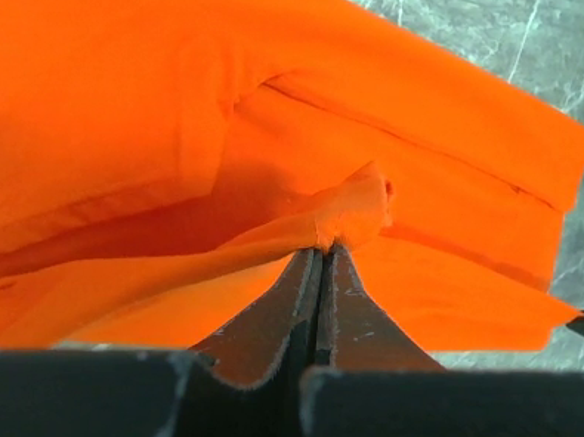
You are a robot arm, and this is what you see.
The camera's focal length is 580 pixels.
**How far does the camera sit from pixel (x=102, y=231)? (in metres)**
Its depth is about 0.313 metres.

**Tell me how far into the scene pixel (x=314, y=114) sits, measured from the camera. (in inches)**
I'd say 14.9 inches.

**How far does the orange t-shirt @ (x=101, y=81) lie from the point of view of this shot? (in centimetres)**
Roughly 29.8 centimetres.

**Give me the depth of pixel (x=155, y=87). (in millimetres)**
311 millimetres, roughly.

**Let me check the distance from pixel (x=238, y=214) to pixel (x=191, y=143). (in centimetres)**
Close to 5.8 centimetres.

